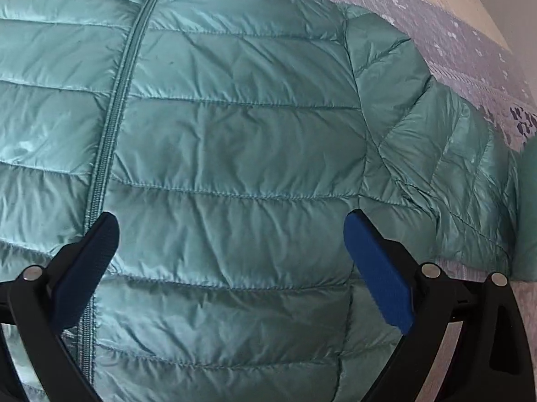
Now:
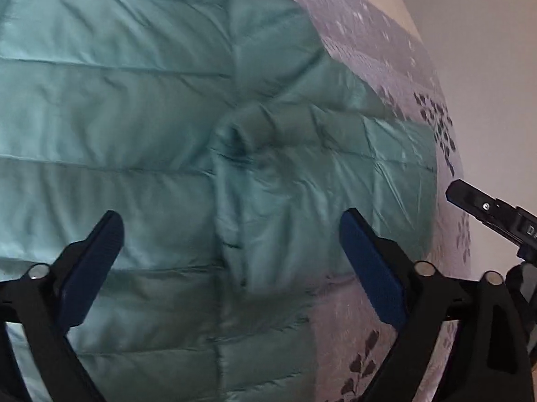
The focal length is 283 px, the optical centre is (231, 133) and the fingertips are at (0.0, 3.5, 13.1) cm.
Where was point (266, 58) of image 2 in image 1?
[384, 88]
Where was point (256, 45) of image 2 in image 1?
[374, 76]
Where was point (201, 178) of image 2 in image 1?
[339, 203]
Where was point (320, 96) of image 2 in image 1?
[434, 122]
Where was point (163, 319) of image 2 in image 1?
[298, 334]
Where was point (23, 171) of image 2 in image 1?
[172, 201]
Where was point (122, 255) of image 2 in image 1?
[268, 274]
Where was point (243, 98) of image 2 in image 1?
[370, 127]
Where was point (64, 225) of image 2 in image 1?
[214, 249]
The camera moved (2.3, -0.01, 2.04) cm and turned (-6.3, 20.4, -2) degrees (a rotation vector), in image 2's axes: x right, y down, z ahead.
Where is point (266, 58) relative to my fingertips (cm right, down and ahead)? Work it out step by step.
In image 1: (384, 88)
Lens distortion: too large to triangulate
Depth ≈ 21.9 cm
Right of the camera ≈ 2.8 cm
Down from the camera ≈ -6.0 cm
From the fingertips = (right, down, depth) − fingertips = (2.8, -6.0, 21.9) − (0.0, 3.5, 13.1) = (2.8, -9.5, 8.8) cm
Between the fingers? no
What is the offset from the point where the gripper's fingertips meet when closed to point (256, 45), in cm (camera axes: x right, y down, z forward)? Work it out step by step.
In image 1: (374, 76)
Lens distortion: too large to triangulate
Depth ≈ 21.8 cm
Right of the camera ≈ 2.0 cm
Down from the camera ≈ -7.1 cm
From the fingertips = (right, down, depth) − fingertips = (2.0, -7.1, 21.8) − (0.0, 3.5, 13.1) = (2.0, -10.6, 8.7) cm
Between the fingers? no
